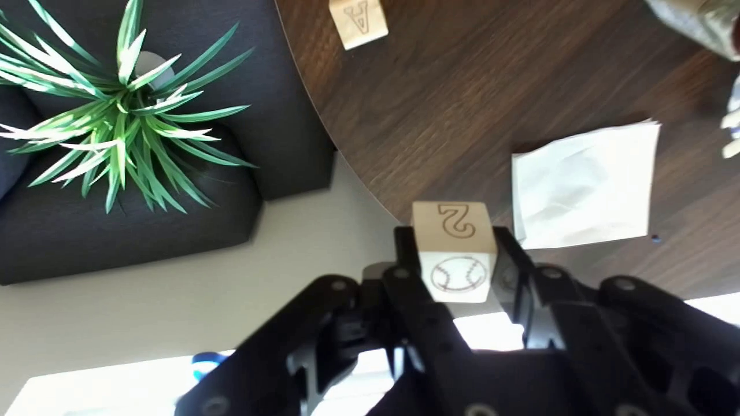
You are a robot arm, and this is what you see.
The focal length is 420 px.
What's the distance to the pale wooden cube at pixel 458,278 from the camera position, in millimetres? 155 millimetres.
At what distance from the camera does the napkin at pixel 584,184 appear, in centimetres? 38.4 centimetres.
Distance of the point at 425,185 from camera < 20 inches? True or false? True.
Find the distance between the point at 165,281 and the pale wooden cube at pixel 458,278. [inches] 44.6 inches.
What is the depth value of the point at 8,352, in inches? 41.0 inches.
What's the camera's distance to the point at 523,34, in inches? 12.0 inches.
